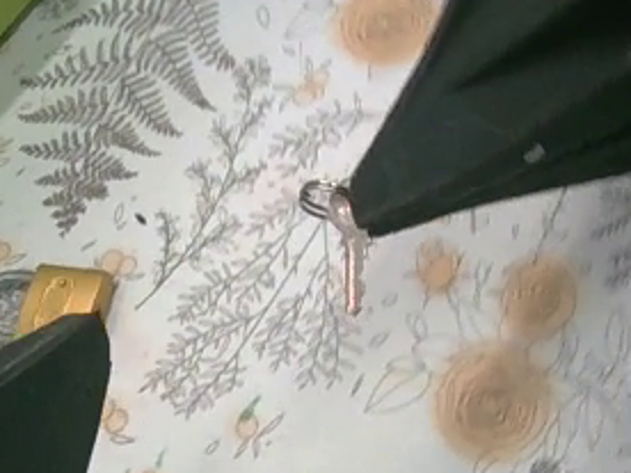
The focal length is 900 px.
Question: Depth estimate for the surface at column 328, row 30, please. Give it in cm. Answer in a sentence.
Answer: The camera is separated from the surface at column 328, row 30 by 39.2 cm.

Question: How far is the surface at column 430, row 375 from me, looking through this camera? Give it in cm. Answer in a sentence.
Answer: Seen from the camera, the surface at column 430, row 375 lies at a depth of 31.6 cm.

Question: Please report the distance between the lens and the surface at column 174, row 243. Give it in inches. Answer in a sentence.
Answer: Measured from the camera, the surface at column 174, row 243 is 14.4 in away.

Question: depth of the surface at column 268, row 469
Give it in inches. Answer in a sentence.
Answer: The surface at column 268, row 469 lies at roughly 12.5 in from the camera.

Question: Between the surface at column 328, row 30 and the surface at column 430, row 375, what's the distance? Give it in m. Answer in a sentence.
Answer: The surface at column 328, row 30 and the surface at column 430, row 375 are 0.162 m apart.

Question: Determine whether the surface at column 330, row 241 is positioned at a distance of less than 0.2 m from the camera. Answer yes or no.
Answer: no

